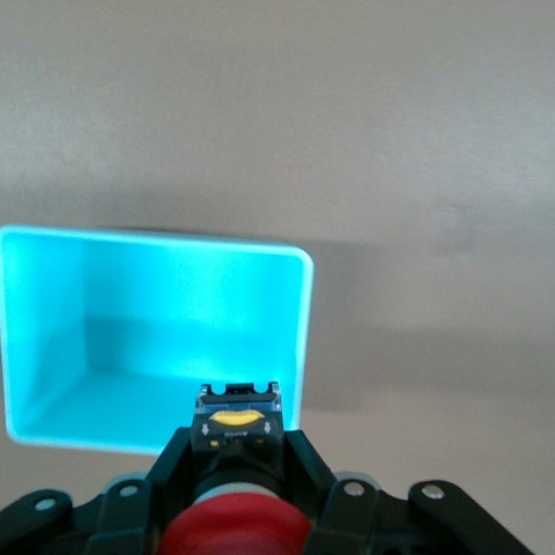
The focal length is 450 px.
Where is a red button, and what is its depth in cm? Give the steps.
Pixel: (236, 526)
Opposite edges: (172, 522), (309, 522)
Size in pixels = 309 - 172 = 137 px
True size: about 3.2 cm
Distance from the camera = focal length * true size / size in pixels = 450 * 3.2 / 137 = 10.5 cm
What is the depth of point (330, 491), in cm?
11.0
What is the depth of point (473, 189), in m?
0.258
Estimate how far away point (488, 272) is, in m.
0.269
